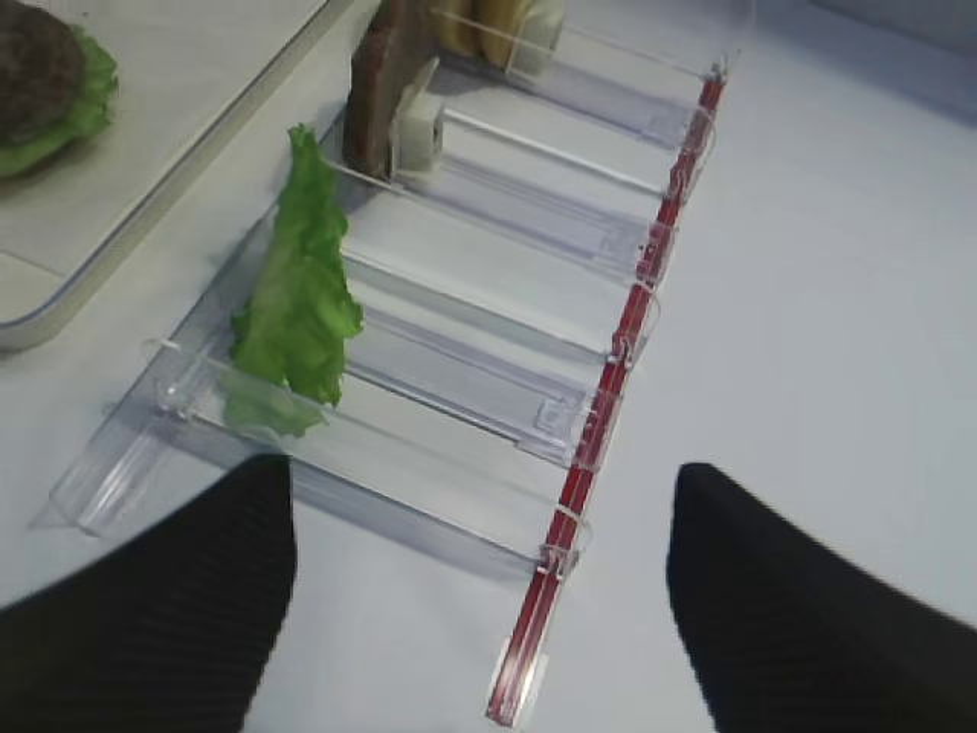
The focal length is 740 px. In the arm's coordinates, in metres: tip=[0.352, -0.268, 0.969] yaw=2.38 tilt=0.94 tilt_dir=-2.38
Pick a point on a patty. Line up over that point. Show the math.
Patty: pixel (41, 60)
Going straight down, the gripper lands at: (456, 669)
Gap right in the picture ~ -0.198 m
Gap up in the picture ~ 0.250 m
Picture right, in the arm's axes = (cos(yaw), sin(yaw)) = (cos(2.38), sin(2.38)) = (-0.724, 0.690)
Picture up, in the arm's axes = (-sin(yaw), cos(yaw)) = (-0.690, -0.724)
Move = gap right * picture right + gap up * picture up = -0.198 * (-0.724, 0.690) + 0.250 * (-0.690, -0.724) = (-0.029, -0.318) m
Goal = tip + move = (0.352, -0.268) + (-0.029, -0.318) = (0.323, -0.586) m
Length of the move = sqrt((-0.029)**2 + (-0.318)**2) = 0.319 m
Lined up to begin with (within 0.02 m)? 0.319 >= 0.02, so no
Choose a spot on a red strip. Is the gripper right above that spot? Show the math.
Red strip: pixel (544, 588)
Going straight down, the gripper lands at: (456, 669)
Gap right in the picture ~ 0.033 m
Gap up in the picture ~ 0.029 m
Picture right, in the arm's axes = (cos(yaw), sin(yaw)) = (cos(2.38), sin(2.38)) = (-0.724, 0.690)
Picture up, in the arm's axes = (-sin(yaw), cos(yaw)) = (-0.690, -0.724)
Move = gap right * picture right + gap up * picture up = 0.033 * (-0.724, 0.690) + 0.029 * (-0.690, -0.724) = (-0.044, 0.002) m
Goal = tip + move = (0.352, -0.268) + (-0.044, 0.002) = (0.308, -0.266) m
Length of the move = sqrt((-0.044)**2 + 0.002**2) = 0.044 m
Lined up (within 0.02 m)? 0.044 >= 0.02, so no
